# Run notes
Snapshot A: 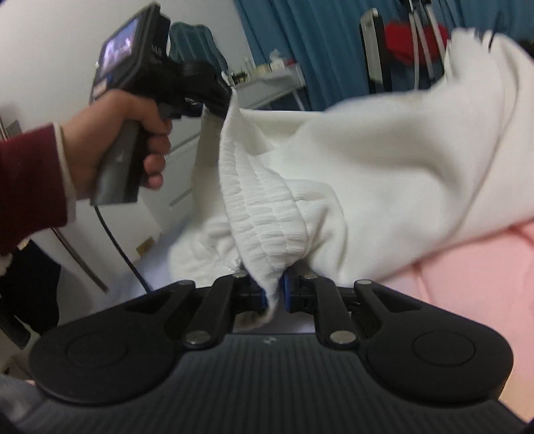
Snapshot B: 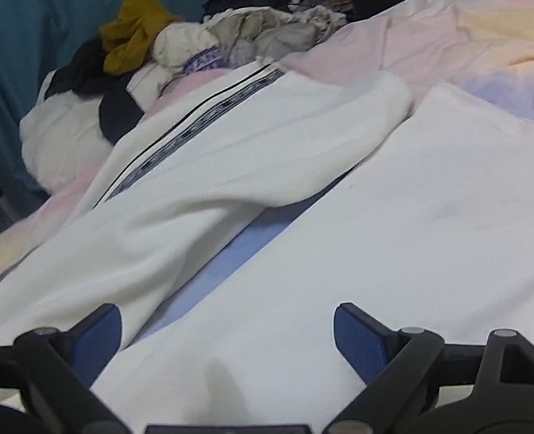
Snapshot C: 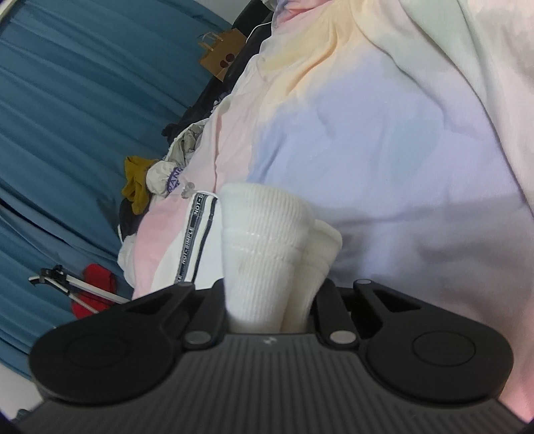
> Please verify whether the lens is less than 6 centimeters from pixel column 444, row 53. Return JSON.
{"result": false}
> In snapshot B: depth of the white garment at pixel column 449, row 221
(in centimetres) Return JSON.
{"result_cm": 27}
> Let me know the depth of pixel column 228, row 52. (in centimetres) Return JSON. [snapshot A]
{"result_cm": 152}
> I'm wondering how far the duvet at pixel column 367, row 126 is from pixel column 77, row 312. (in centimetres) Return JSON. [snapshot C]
{"result_cm": 170}
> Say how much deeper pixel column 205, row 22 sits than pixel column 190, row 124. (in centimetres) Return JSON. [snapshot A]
{"result_cm": 25}
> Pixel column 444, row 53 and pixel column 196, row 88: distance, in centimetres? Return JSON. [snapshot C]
{"result_cm": 154}
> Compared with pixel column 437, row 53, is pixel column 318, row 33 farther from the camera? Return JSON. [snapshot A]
{"result": true}
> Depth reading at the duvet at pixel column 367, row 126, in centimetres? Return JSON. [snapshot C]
{"result_cm": 18}
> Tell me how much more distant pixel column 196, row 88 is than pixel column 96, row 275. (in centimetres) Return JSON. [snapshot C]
{"result_cm": 20}
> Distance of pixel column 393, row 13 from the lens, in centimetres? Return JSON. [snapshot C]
{"result_cm": 16}
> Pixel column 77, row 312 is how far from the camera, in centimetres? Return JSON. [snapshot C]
{"result_cm": 107}
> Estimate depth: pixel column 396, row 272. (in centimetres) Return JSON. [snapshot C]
{"result_cm": 12}
